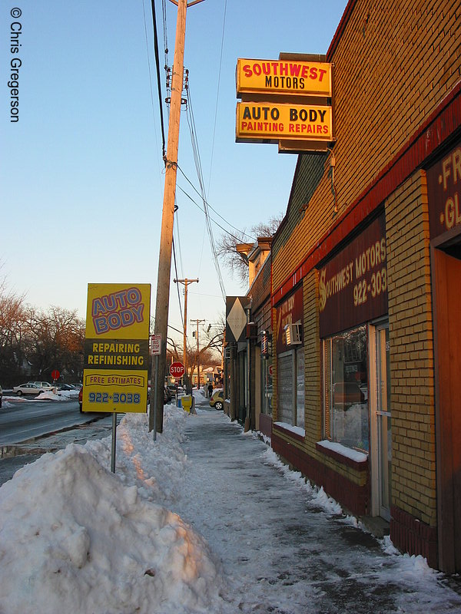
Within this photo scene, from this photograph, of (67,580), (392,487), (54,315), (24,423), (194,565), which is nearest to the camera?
(67,580)

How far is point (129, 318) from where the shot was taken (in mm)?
7422

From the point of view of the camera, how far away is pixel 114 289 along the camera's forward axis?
746 centimetres

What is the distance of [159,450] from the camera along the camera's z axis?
1104 cm

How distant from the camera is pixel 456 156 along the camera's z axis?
4.34m

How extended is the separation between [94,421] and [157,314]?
1164 centimetres

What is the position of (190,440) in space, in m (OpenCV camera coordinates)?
(-1.18, 3.91, 16.50)

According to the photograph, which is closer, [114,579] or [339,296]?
[114,579]

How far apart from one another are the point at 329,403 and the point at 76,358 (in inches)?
2872

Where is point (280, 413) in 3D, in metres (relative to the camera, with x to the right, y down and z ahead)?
(1.20, 2.57, 13.58)

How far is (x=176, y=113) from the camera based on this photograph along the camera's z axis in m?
14.7

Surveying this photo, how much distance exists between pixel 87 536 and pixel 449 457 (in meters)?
2.84

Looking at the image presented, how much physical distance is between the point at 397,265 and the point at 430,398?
1429 millimetres

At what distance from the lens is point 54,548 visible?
3785mm

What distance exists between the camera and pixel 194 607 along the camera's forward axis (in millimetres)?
3928

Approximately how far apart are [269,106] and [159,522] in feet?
19.9

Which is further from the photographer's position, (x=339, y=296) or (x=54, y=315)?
(x=54, y=315)

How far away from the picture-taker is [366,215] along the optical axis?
21.1 feet

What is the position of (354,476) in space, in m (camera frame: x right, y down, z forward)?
(1.46, 1.99, 6.60)

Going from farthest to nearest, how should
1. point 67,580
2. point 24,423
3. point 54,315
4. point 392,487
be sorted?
point 54,315 > point 24,423 > point 392,487 > point 67,580

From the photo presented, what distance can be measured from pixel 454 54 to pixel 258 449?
11.3 m

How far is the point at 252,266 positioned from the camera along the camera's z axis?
28750 millimetres

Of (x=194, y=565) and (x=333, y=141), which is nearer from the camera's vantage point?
(x=194, y=565)
